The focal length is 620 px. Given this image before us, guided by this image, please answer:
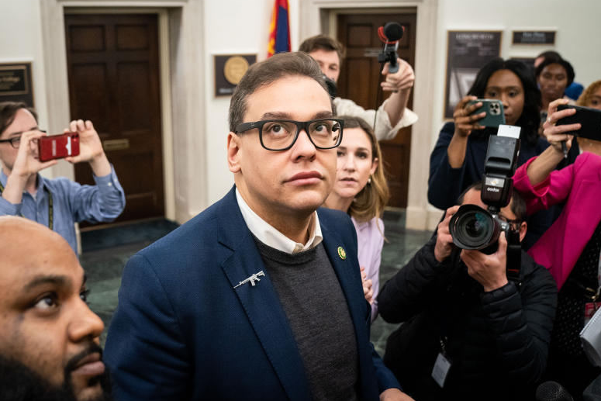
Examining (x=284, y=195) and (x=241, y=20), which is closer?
(x=284, y=195)

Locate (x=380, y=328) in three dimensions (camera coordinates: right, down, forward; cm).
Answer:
(63, 101, 487)

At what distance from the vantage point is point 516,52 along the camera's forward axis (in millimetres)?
6688

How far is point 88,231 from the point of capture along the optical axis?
7192 millimetres

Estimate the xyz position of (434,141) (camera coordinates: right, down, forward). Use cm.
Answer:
(153, -67, 707)

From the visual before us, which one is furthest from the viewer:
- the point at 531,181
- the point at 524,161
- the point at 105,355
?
the point at 524,161

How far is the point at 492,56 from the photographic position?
6.68 metres

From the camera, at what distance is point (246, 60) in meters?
7.16

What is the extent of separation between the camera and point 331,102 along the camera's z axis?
5.31ft

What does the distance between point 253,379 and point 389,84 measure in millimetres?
2382

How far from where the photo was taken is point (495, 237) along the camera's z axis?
1968 mm

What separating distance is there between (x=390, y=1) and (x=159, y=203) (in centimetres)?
372

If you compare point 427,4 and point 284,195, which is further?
point 427,4

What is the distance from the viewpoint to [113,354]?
4.63ft

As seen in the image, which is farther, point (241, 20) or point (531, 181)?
point (241, 20)

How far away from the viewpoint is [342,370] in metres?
1.65

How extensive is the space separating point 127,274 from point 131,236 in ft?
19.3

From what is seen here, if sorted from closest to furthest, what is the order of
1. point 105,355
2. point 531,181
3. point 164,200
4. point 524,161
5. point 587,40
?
1. point 105,355
2. point 531,181
3. point 524,161
4. point 587,40
5. point 164,200

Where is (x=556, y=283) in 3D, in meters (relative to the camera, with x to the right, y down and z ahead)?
(1.01, 0.33, 2.45)

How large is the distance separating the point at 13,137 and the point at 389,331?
309 centimetres

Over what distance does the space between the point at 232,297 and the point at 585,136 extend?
1.79 meters

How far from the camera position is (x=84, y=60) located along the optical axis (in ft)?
22.0

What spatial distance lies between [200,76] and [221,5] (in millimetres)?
829
